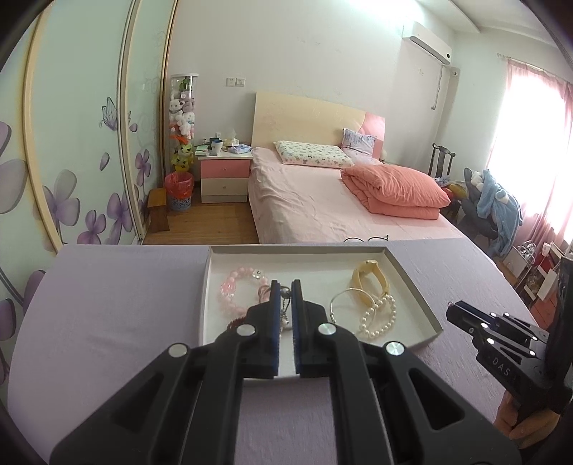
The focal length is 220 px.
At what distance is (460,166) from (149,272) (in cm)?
325.2

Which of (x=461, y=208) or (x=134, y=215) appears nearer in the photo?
(x=134, y=215)

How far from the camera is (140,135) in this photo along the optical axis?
122.9cm

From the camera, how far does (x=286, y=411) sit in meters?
0.178

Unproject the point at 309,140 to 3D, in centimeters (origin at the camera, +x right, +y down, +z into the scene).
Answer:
(24.3, -94.5, 208.7)

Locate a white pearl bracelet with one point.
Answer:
[380,318]

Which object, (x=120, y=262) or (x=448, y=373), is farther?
(x=120, y=262)

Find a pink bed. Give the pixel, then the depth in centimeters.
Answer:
[322,200], 130.2 centimeters

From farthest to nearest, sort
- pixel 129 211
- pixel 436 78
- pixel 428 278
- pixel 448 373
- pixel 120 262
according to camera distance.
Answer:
1. pixel 436 78
2. pixel 129 211
3. pixel 428 278
4. pixel 120 262
5. pixel 448 373

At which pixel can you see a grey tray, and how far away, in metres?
[410,293], 0.324 metres

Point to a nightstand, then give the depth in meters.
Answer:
(224, 172), 1.798 meters

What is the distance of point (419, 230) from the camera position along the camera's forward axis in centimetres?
121.2

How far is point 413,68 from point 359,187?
6.883ft

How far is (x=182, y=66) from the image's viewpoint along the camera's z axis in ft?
4.599

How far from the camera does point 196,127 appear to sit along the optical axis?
1.803m

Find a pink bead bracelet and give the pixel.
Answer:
[233,286]

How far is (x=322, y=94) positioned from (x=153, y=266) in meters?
2.235

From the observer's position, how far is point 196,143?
1898mm

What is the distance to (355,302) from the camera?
1.047ft

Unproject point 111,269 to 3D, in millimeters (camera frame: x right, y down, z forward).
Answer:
(-295, 61, 284)

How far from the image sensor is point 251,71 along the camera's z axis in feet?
5.301

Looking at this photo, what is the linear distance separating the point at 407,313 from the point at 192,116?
6.604ft
